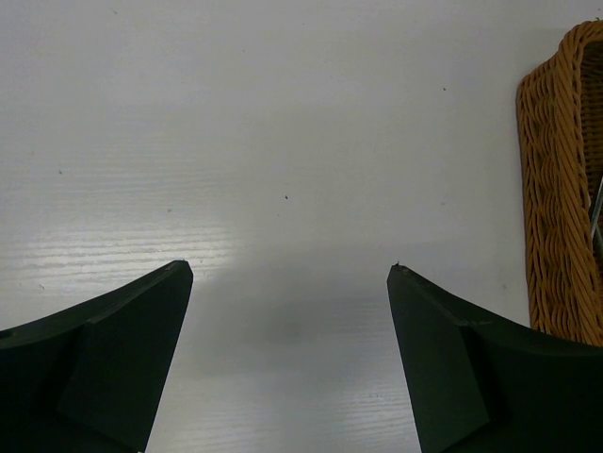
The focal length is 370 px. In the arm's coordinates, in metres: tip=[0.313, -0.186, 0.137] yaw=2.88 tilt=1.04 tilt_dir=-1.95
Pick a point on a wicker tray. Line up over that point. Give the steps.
Wicker tray: at (560, 98)
Going straight down, the gripper lands at: (258, 276)
Error right in the picture ≈ 0.206 m
Error up in the picture ≈ 0.130 m
Picture right, in the arm's axes = (cos(yaw), sin(yaw)) = (cos(2.88), sin(2.88)) = (-0.966, 0.259)
Picture up, in the arm's axes = (-sin(yaw), cos(yaw)) = (-0.259, -0.966)
Move = error right × picture right + error up × picture up = 0.206 × (-0.966, 0.259) + 0.130 × (-0.259, -0.966) = (-0.233, -0.072) m
Goal = tip + move = (0.313, -0.186) + (-0.233, -0.072) = (0.080, -0.258) m
Distance to move = √((-0.233)² + (-0.072)²) = 0.244 m
Lined up to begin with (within 0.02 m)? 0.244 ≥ 0.02, so no
